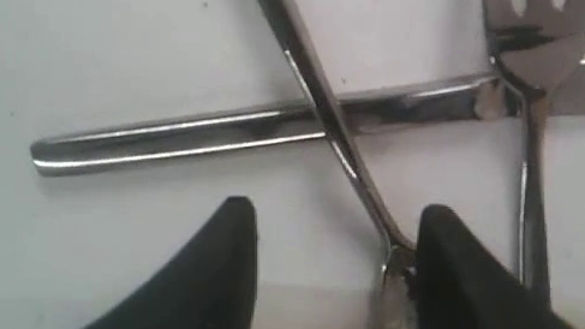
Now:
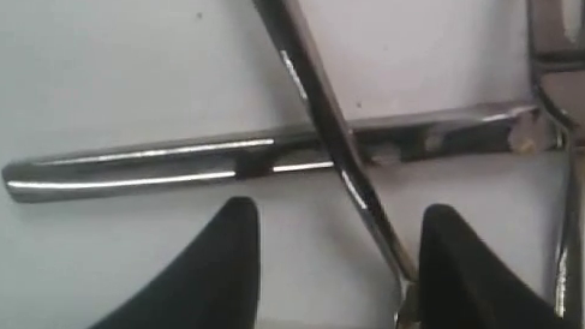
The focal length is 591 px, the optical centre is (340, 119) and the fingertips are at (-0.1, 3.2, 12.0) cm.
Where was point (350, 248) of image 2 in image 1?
[342, 212]
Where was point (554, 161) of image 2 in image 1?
[514, 126]
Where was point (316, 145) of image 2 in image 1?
[309, 117]
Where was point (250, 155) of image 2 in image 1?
[253, 127]
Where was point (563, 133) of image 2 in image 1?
[520, 101]
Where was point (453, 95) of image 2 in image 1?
[424, 68]
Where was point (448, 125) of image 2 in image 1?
[422, 96]
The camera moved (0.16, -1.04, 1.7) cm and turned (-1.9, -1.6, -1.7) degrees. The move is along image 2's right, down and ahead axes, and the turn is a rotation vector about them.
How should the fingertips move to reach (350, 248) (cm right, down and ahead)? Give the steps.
Same point in image 1: (342, 212)
Lens distortion: small
With the camera's turn undone = (342, 212) rotated by (1.9, 1.6, 1.7) degrees = (356, 192)
Parallax in y = 192 - 248 = -56 px
Pixels from centre = 192 - 119 = 73 px
Depth = (focal length · move down - pixels from centre · move ahead) / parallax = (591 · (-1.04) - 73 · 1.7) / (-56) = (-614.64 - 124.1) / (-56) = -738.74 / (-56) = 13.2 cm
Right of the camera = (x - centre x) · depth / focal length = (350 - 340) · 13.2 / 591 = 0.2 cm
Down from the camera = (y - centre y) · depth / focal length = (248 - 119) · 13.2 / 591 = 2.9 cm
Offset = (right, down, depth) - fingertips = (0.2, 2.9, 13.2) - (-0.1, 3.2, 12.0) = (0.3, -0.3, 1.2) cm
If I closed now, would that point be between the fingertips? maybe
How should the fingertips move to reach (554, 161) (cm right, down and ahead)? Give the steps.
Same point in image 1: (514, 126)
Lens distortion: small
With the camera's turn undone = (514, 126) rotated by (1.9, 1.6, 1.7) degrees = (532, 112)
Parallax in y = 112 - 161 = -49 px
Pixels from centre = 112 - 119 = -7 px
Depth = (focal length · move down - pixels from centre · move ahead) / parallax = (591 · (-1.04) - (-7) · 1.7) / (-49) = (-614.64 - (-11.9)) / (-49) = -602.74 / (-49) = 12.3 cm
Right of the camera = (x - centre x) · depth / focal length = (554 - 340) · 12.3 / 591 = 4.5 cm
Down from the camera = (y - centre y) · depth / focal length = (161 - 119) · 12.3 / 591 = 0.9 cm
Offset = (right, down, depth) - fingertips = (4.5, 0.9, 12.3) - (-0.1, 3.2, 12.0) = (4.6, -2.3, 0.3) cm
If I closed now, would that point be between the fingertips? no
